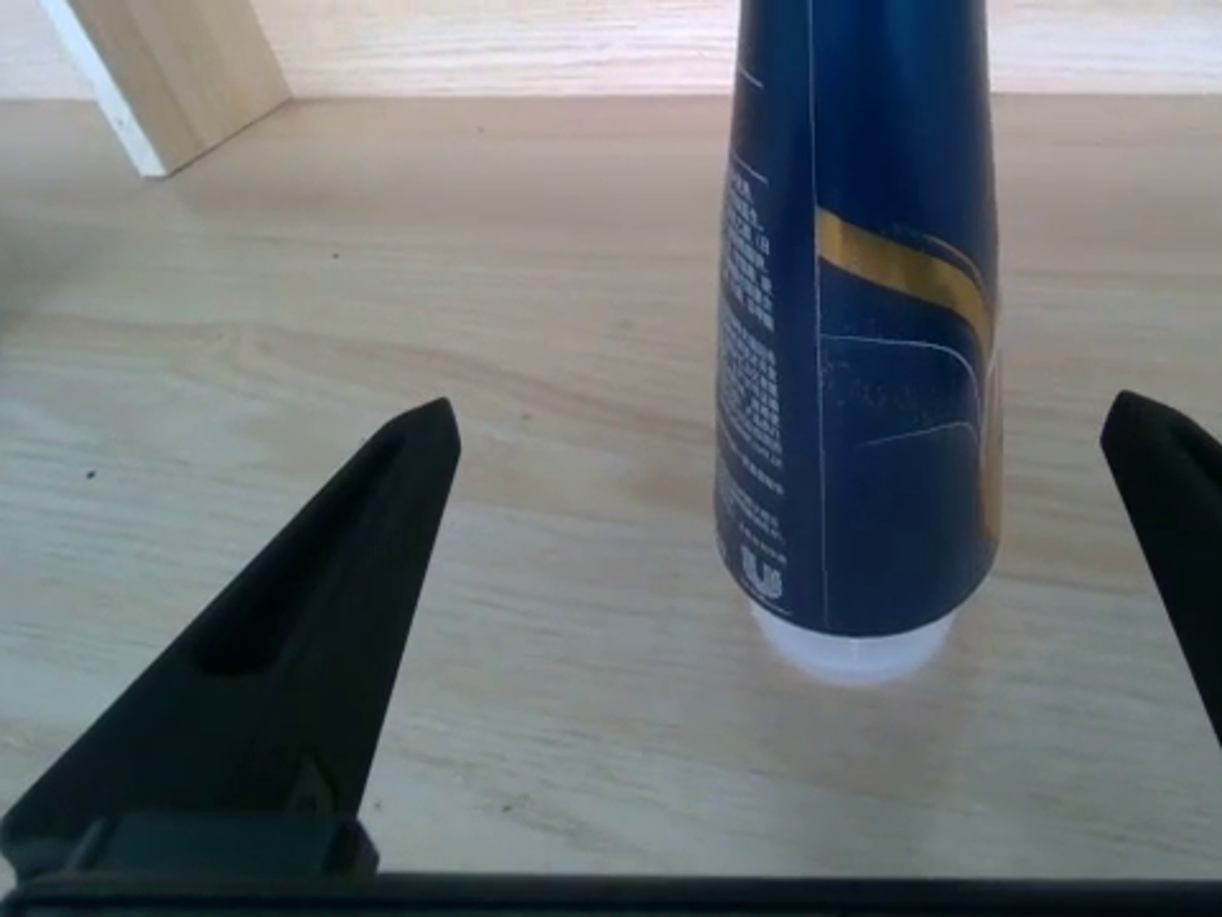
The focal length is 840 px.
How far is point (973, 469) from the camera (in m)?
0.131
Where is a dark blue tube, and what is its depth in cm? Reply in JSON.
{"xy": [861, 238], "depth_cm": 9.8}
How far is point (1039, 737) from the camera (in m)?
0.168
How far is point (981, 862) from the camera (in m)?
0.153
